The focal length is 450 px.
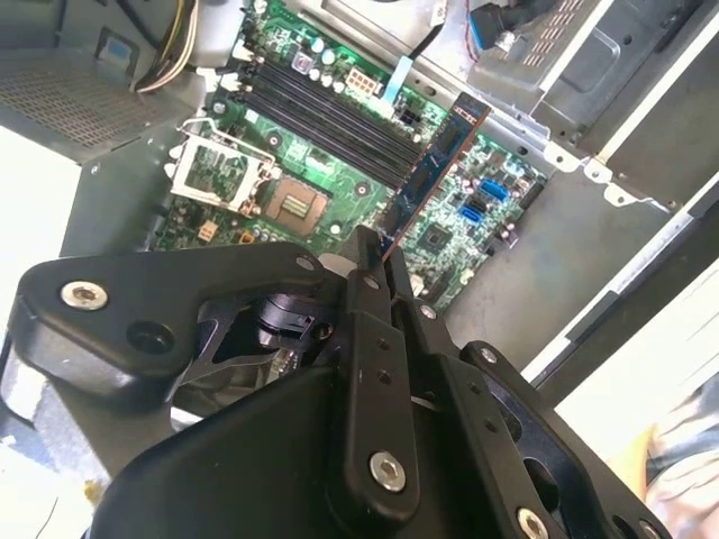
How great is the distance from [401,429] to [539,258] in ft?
0.88

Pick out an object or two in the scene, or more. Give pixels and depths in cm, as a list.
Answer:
- ram [437,163]: 13.8 cm

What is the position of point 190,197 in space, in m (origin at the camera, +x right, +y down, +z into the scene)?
(-0.123, -0.053, 0.325)

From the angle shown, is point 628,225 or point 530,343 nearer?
point 628,225

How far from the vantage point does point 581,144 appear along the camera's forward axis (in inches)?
13.02

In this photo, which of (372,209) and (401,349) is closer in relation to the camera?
(401,349)

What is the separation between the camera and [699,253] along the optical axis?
190mm

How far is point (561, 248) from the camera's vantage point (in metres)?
0.29

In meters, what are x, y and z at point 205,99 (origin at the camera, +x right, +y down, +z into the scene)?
(-0.111, -0.123, 0.320)

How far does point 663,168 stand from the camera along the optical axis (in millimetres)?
241

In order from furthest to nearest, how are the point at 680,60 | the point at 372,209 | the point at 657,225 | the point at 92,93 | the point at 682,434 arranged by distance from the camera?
the point at 682,434, the point at 372,209, the point at 92,93, the point at 657,225, the point at 680,60

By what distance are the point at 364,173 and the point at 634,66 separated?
0.663ft

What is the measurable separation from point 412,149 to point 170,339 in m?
0.28

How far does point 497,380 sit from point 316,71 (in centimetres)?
24.9

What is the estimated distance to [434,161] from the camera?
140 millimetres

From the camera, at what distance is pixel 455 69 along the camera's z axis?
31.5 cm

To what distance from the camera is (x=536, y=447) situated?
0.316ft

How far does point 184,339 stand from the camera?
73 mm
